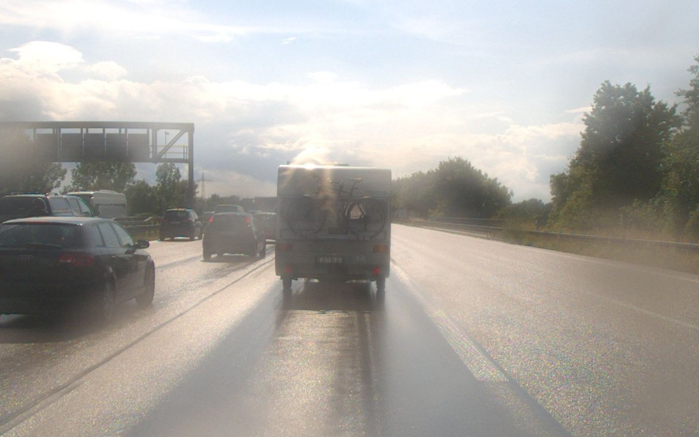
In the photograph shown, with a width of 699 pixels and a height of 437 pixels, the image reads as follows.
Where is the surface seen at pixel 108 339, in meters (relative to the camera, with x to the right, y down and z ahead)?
(-2.93, 1.40, 10.29)

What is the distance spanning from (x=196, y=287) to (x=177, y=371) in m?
9.37

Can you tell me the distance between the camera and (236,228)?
2636 cm

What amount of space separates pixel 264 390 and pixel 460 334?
13.9ft

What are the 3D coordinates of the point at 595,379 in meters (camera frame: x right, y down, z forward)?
(2.37, 1.48, 8.09)

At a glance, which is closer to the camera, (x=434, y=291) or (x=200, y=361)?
(x=200, y=361)

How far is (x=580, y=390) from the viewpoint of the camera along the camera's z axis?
7.45 meters

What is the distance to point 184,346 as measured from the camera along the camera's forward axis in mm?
9727

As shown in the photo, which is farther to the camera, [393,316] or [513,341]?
[393,316]

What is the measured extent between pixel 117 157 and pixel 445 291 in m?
53.3

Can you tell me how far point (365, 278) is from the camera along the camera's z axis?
15.9 meters

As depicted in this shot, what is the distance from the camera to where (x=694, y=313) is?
43.8 feet

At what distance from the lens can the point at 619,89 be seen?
155 feet

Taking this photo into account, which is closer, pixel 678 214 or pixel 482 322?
pixel 482 322

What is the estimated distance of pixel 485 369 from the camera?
27.7 feet

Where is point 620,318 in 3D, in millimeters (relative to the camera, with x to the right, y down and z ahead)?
(4115, 1453, 12725)

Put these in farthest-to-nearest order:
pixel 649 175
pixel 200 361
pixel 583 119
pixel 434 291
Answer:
pixel 583 119
pixel 649 175
pixel 434 291
pixel 200 361

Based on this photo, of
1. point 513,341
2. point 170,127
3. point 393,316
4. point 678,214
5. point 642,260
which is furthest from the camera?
point 170,127

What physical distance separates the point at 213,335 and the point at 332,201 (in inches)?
200

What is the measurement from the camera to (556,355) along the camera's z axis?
9168mm

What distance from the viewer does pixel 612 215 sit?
141 ft

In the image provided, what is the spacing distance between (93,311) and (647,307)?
30.1 feet

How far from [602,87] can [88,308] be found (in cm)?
4138
